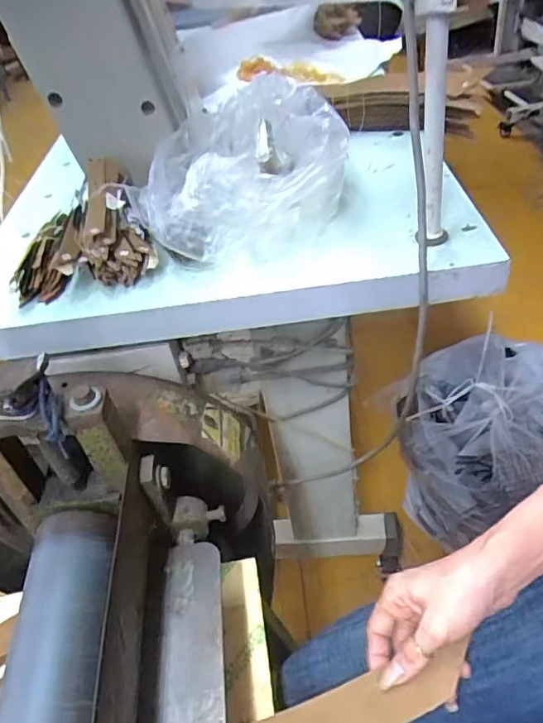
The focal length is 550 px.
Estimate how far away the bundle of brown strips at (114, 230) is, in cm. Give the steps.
Edges: (88, 162), (136, 282)
Real size ≈ 12.9 cm
Size in pixels = √((136 - 88)² + (282 - 162)²) = 129 px
Distance = focal length × real size / size in pixels = 550 × 12.9 / 129 = 55.0 cm
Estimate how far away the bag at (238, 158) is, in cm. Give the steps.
Edges: (153, 238), (342, 121)
Real size ≈ 23.6 cm
Size in pixels = √((342 - 153)² + (238 - 121)²) = 222 px
Distance = focal length × real size / size in pixels = 550 × 23.6 / 222 = 58.5 cm
